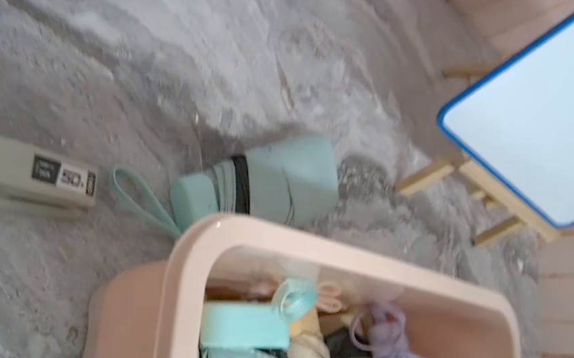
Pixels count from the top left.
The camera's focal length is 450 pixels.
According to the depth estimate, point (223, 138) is 368mm from the camera.
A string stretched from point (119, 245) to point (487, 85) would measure 337mm.
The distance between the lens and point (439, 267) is 574mm.
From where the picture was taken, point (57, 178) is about 231mm away.
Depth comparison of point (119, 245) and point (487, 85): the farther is point (487, 85).
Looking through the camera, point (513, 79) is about 430mm away.
